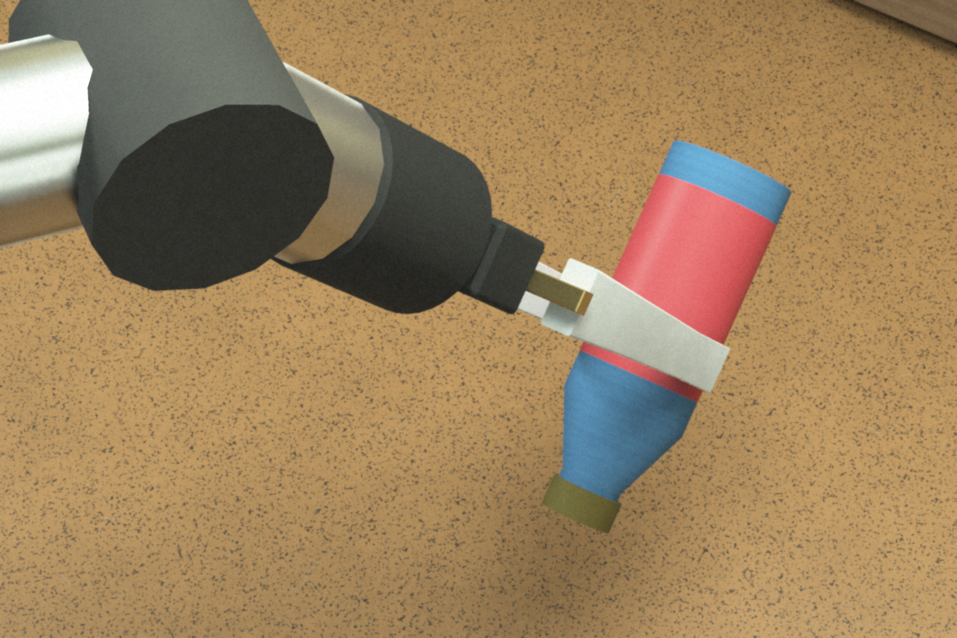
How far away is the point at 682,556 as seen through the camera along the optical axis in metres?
1.02

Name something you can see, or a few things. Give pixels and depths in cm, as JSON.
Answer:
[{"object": "bottle", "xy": [691, 279], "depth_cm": 86.6}]

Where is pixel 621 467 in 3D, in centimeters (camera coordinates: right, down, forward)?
(5.7, 5.9, 87.7)

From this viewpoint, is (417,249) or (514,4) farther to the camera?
(514,4)

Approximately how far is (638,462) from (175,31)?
0.32 metres

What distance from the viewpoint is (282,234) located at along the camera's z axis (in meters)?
0.67

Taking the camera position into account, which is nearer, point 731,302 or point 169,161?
point 169,161

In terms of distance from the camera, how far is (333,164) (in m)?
0.69

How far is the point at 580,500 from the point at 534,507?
0.546 ft

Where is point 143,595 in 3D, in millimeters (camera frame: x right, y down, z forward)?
(-155, 128, 1018)

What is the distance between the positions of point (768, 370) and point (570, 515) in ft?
0.79

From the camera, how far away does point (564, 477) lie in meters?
0.89

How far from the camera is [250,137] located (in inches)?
24.79

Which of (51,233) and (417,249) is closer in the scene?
(51,233)

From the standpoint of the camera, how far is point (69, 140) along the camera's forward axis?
0.63m

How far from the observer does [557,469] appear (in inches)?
41.55

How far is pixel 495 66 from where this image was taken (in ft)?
4.00

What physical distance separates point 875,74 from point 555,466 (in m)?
0.31
